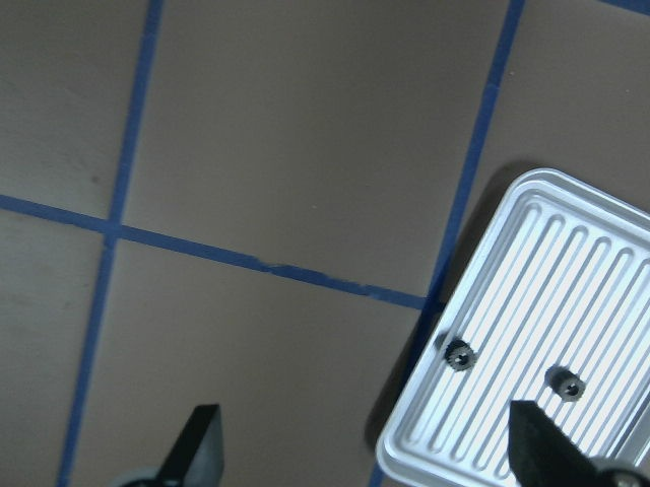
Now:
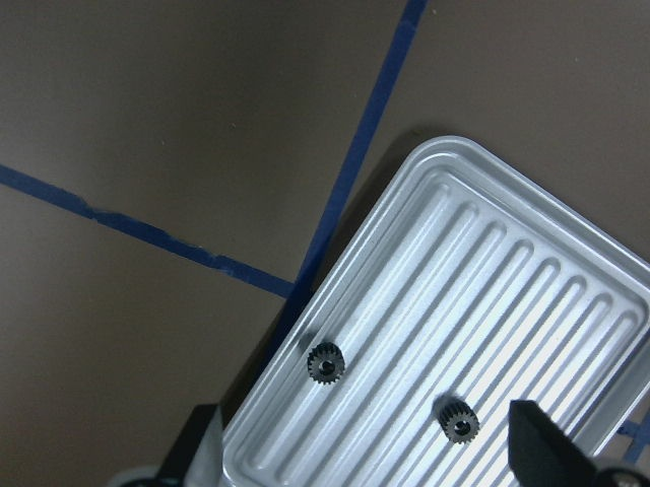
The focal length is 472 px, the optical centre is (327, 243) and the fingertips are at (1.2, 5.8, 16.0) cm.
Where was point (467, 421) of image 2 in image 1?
[574, 384]
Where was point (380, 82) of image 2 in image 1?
[475, 134]
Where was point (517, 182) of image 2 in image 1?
[594, 195]
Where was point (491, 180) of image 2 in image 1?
[572, 196]
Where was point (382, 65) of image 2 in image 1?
[475, 121]
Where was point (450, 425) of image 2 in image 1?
[561, 389]
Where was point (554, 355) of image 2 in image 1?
[636, 323]
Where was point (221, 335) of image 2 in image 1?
[374, 345]
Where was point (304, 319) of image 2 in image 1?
[439, 324]
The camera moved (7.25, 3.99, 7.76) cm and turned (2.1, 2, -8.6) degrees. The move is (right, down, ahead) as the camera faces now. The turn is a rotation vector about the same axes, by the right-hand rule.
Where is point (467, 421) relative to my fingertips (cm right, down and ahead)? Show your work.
In image 1: (574, 384)
Lens distortion: small
With the camera's turn undone = (574, 384) rotated by (-2.1, -2, 8.6) degrees = (532, 435)
Disparity in x = 532 - 467 = 65 px
Pixels from centre = 532 - 327 = 205 px
Depth = (focal length × move right - pixels from centre × move ahead) / disparity = (472 × 7.25 - 205 × 7.76) / 65 = (3422 - 1590.8) / 65 = 1831.2 / 65 = 28.2 cm
Right of the camera = (x - centre x) × depth / focal length = (467 - 327) × 28.2 / 472 = 8.4 cm
Down from the camera = (y - centre y) × depth / focal length = (421 - 243) × 28.2 / 472 = 10.6 cm
From the fingertips = (right, down, depth) - fingertips = (8.4, 10.6, 28.2) - (1.2, 5.8, 16.0) = (7.2, 4.8, 12.2) cm
Between the fingers? no
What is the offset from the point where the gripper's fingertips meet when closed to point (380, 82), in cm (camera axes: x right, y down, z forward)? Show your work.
In image 1: (475, 134)
Lens distortion: small
With the camera's turn undone = (475, 134) rotated by (-2.1, -2, 8.6) degrees = (469, 175)
Disparity in y = 175 - 82 = 93 px
Pixels from centre = 175 - 243 = -68 px
Depth = (focal length × move down - pixels from centre × move ahead) / disparity = (472 × 3.99 - (-68) × 7.76) / 93 = (1883.28 - (-527.68)) / 93 = 2410.96 / 93 = 25.9 cm
Right of the camera = (x - centre x) × depth / focal length = (380 - 327) × 25.9 / 472 = 2.9 cm
Down from the camera = (y - centre y) × depth / focal length = (82 - 243) × 25.9 / 472 = -8.8 cm
From the fingertips = (right, down, depth) - fingertips = (2.9, -8.8, 25.9) - (1.2, 5.8, 16.0) = (1.7, -14.6, 9.9) cm
Between the fingers? no
